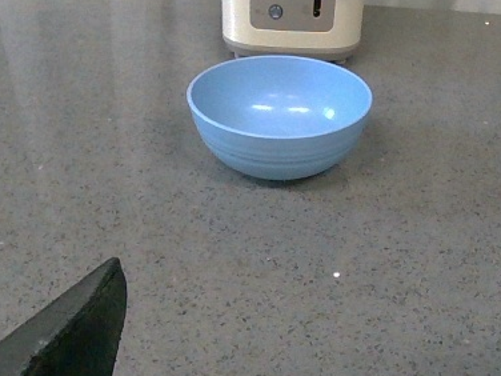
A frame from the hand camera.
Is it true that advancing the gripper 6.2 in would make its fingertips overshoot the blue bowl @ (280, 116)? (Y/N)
N
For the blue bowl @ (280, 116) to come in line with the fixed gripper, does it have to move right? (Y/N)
Y
